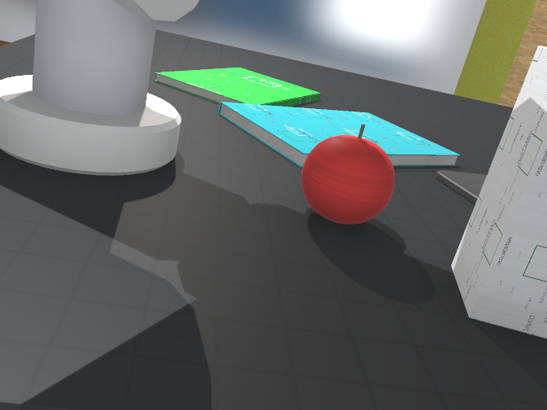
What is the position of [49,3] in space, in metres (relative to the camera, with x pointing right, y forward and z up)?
(-0.144, 0.350, 0.129)

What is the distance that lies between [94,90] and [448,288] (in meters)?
0.262

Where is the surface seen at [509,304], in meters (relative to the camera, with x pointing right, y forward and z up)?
(0.127, 0.293, -0.054)

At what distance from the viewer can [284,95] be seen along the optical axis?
2.343ft

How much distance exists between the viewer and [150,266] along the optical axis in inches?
10.89

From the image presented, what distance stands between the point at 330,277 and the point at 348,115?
1.309 ft

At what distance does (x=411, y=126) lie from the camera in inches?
30.27

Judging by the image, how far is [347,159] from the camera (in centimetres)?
35.1

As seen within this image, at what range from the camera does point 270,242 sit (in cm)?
33.1

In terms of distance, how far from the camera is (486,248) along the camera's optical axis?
0.301 meters

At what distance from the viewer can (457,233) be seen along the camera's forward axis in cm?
41.7

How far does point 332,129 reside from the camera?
58.4cm

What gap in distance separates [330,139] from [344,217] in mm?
54

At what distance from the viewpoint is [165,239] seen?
12.04 inches

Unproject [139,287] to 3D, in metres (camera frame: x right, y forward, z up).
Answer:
(-0.063, 0.257, -0.039)

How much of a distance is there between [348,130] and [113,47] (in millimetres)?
304
